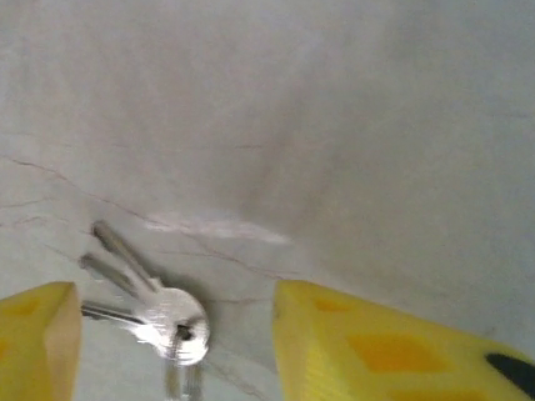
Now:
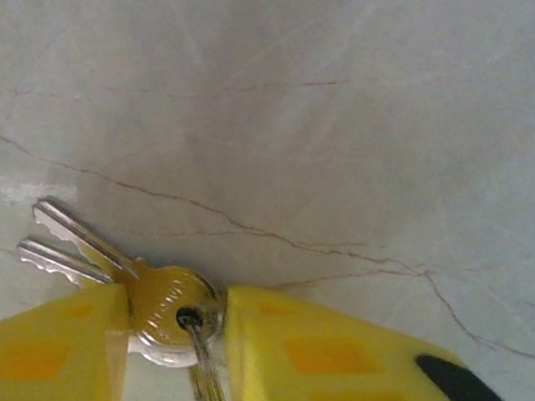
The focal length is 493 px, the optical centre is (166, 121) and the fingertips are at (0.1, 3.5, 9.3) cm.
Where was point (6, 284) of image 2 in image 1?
[68, 279]
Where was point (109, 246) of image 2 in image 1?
[138, 263]
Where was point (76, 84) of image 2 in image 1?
[98, 141]
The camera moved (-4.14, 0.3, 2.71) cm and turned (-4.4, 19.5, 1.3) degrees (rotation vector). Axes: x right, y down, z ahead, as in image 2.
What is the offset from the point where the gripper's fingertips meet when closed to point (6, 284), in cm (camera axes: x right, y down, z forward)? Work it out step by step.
Match in image 1: (68, 279)
Lens distortion: small
Without the rotation = (68, 279) rotated by (4.4, -19.5, -1.3) degrees = (-118, 261)
Shift in x = -118 - 6 = -124 px
Pixels from centre = -118 - 166 = -284 px
Depth = (focal length × move right - pixels from centre × move ahead) / shift = (493 × (-4.14) - (-284) × 2.71) / (-124) = (-2041.02 - (-769.64)) / (-124) = -1271.38 / (-124) = 10.3 cm
Right of the camera = (x - centre x) × depth / focal length = (6 - 166) × 10.3 / 493 = -3.3 cm
Down from the camera = (y - centre y) × depth / focal length = (284 - 121) × 10.3 / 493 = 3.4 cm
From the fingertips = (right, down, depth) - fingertips = (-3.3, 3.4, 10.3) - (0.1, 3.5, 9.3) = (-3.4, -0.1, 1.0) cm
Between the fingers? maybe
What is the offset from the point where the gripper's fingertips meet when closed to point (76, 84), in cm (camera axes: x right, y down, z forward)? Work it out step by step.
Match in image 1: (98, 141)
Lens distortion: small
Without the rotation = (98, 141) rotated by (4.4, -19.5, -1.3) degrees = (-89, 107)
Shift in x = -89 - 76 = -165 px
Pixels from centre = -89 - 166 = -255 px
Depth = (focal length × move right - pixels from centre × move ahead) / shift = (493 × (-4.14) - (-255) × 2.71) / (-165) = (-2041.02 - (-691.05)) / (-165) = -1349.97 / (-165) = 8.2 cm
Right of the camera = (x - centre x) × depth / focal length = (76 - 166) × 8.2 / 493 = -1.5 cm
Down from the camera = (y - centre y) × depth / focal length = (84 - 121) × 8.2 / 493 = -0.6 cm
From the fingertips = (right, down, depth) - fingertips = (-1.5, -0.6, 8.2) - (0.1, 3.5, 9.3) = (-1.6, -4.1, -1.1) cm
Between the fingers? no
